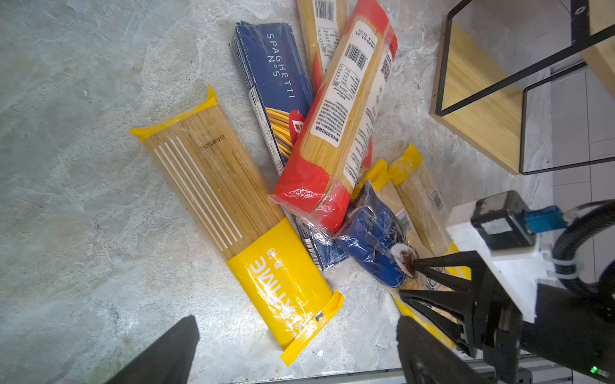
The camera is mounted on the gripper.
Find how much the pasta packages at (332, 132) is above or below the end effector axis, per the wrist camera. Answer in centimeters. Format: JSON Count up as positive. -> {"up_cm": 4.4}
Does the pasta packages at (332, 132) appear on the left or right relative to the tool tip? Format: JSON -> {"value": "right"}
aim check on the yellow pack at (233, 199), tolerance 4 cm
Format: JSON -> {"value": false}
How much approach distance remains between the fingertips and the yellow pack at (233, 199) in centimeters? Format: JSON -> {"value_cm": 12.8}
